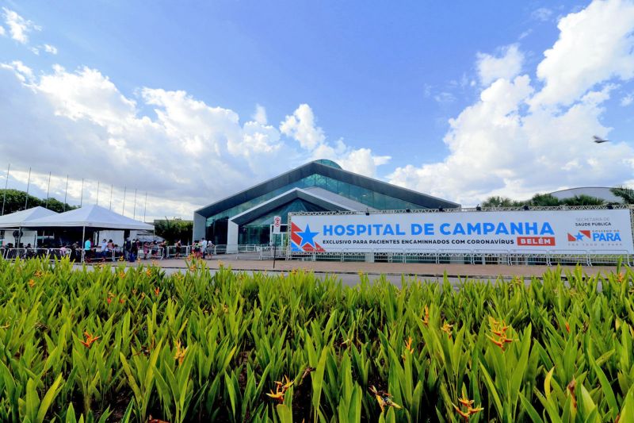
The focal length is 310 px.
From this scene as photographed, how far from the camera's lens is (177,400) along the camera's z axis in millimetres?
1382

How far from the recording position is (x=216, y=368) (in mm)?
1748

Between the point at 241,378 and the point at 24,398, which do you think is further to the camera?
the point at 241,378

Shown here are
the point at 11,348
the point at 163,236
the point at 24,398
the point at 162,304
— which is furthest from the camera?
the point at 163,236

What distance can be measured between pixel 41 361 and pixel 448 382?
2.32m

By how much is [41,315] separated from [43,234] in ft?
132

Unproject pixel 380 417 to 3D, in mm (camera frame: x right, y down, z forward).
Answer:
(221, 715, 1075)

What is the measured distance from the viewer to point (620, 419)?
104 centimetres

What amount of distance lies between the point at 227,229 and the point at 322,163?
13019 millimetres

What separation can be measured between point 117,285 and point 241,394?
10.6 feet

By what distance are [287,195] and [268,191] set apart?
5.09 meters

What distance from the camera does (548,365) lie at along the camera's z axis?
1654 mm

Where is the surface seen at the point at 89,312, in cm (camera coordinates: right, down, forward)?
(-229, 101, 312)

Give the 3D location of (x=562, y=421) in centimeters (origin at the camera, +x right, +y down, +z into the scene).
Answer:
(87, 75, 110)

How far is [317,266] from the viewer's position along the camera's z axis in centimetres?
1941

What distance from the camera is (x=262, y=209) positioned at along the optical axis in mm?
31391

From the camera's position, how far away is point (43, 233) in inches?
1300

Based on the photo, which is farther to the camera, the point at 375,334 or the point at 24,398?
the point at 375,334

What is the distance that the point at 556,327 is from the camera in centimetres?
278

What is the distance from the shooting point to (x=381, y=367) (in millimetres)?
1781

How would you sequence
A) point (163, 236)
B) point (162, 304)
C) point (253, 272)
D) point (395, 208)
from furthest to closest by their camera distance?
point (163, 236), point (395, 208), point (253, 272), point (162, 304)

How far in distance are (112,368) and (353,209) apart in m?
28.1

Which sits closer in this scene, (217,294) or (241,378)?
(241,378)
